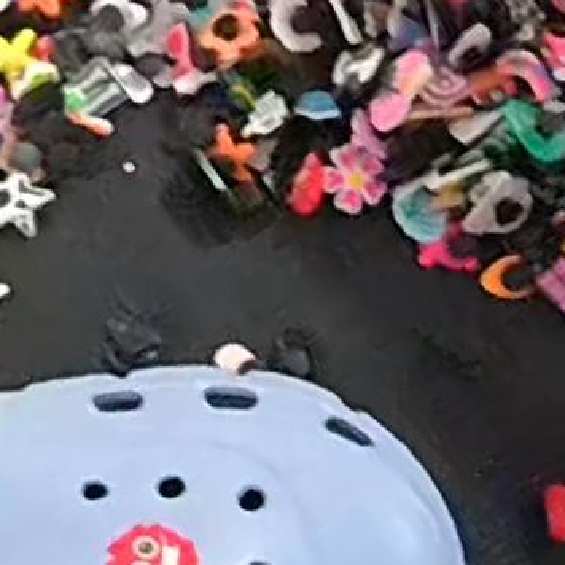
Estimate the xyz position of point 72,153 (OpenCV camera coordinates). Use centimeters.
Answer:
(-8.4, -5.2, 42.1)

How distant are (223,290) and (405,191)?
0.080 meters

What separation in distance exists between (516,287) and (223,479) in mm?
150

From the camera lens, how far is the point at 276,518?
0.996 ft

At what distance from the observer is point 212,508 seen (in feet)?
0.998

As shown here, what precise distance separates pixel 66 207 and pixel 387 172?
129 mm

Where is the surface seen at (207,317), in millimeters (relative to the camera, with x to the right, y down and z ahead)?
(-29, 13, 401)

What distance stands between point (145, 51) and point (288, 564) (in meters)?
0.230

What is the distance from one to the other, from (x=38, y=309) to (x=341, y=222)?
0.122 m

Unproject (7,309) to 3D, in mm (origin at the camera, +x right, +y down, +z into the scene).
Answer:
(-106, 10, 408)

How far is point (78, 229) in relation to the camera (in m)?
0.416

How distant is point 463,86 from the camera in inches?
15.47

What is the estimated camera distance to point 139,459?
0.318 m

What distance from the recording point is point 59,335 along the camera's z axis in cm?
40.2

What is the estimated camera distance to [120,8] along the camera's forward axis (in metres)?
0.432

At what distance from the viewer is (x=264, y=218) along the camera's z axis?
0.406 m

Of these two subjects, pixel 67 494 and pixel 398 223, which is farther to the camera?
pixel 398 223

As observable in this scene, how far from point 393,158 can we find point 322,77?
4.5 centimetres

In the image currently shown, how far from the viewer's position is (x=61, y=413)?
331 millimetres

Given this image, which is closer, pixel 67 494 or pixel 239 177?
pixel 67 494

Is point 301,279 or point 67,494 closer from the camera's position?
point 67,494
